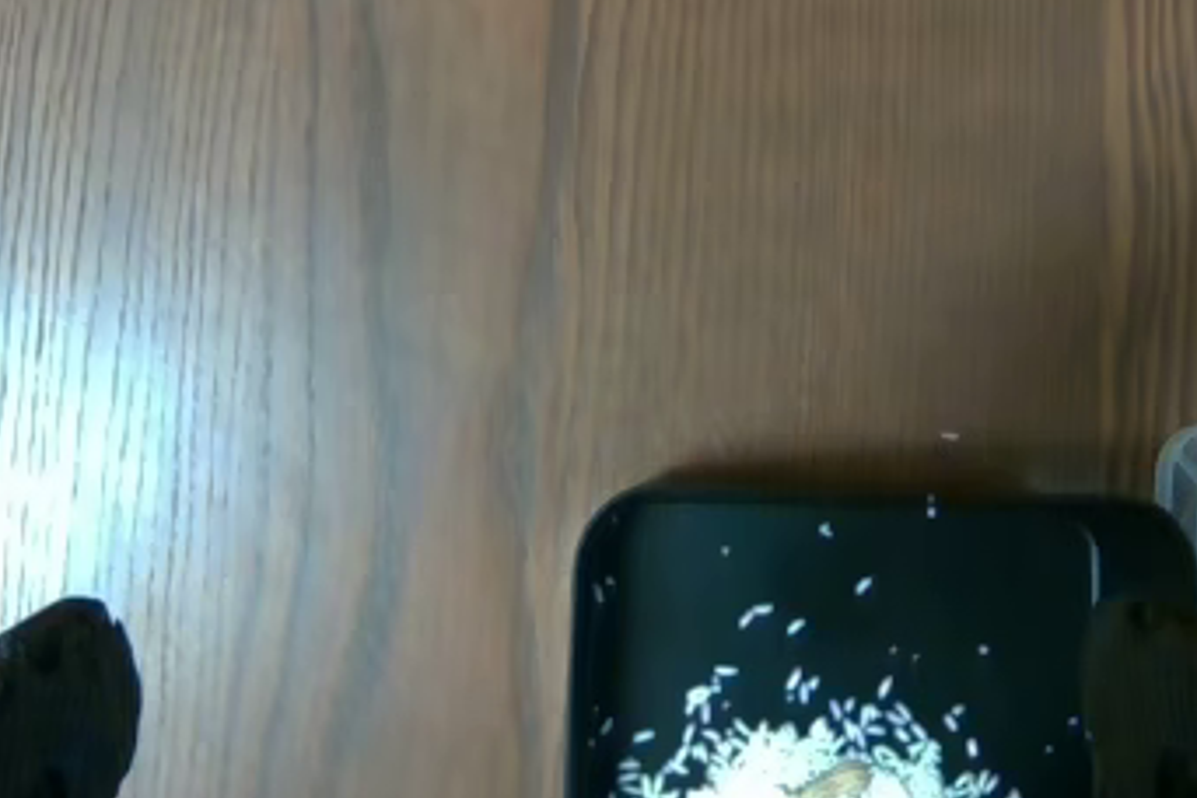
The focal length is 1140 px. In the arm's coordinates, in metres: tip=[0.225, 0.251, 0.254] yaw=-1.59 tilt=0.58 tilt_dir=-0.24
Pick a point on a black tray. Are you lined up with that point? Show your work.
Black tray: at (992, 572)
Spot straight below the gripper: (476, 453)
Error right in the picture ~ 0.167 m
Error up in the picture ~ -0.038 m
Picture right, in the arm's axes = (cos(yaw), sin(yaw)) = (cos(-1.59), sin(-1.59)) = (-0.019, -1.000)
Picture up, in the arm's axes = (-sin(yaw), cos(yaw)) = (1.000, -0.019)
Move = error right * picture right + error up * picture up = 0.167 * (-0.019, -1.000) + (-0.038) * (1.000, -0.019) = (-0.041, -0.166) m
New position = tip + move = (0.225, 0.251) + (-0.041, -0.166) = (0.184, 0.085) m
Length of the move = sqrt((-0.041)**2 + (-0.166)**2) = 0.171 m
Lined up (within 0.02 m)? 0.171 >= 0.02, so no
